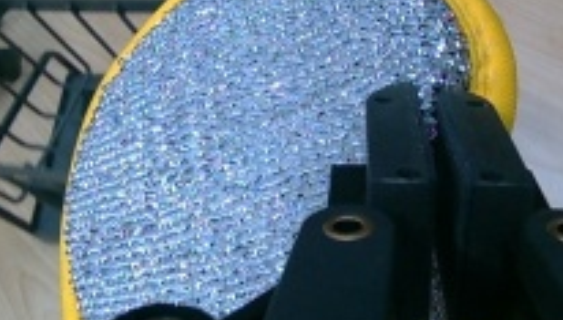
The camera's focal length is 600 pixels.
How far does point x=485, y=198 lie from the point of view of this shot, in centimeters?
7.4 centimeters
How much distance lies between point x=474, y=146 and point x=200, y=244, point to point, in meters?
0.072 meters
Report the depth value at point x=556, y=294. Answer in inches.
2.4 inches
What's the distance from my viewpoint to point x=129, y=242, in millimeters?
148 millimeters
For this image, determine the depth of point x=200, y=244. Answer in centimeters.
13.6 centimeters
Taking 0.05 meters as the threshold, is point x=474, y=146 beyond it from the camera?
Yes
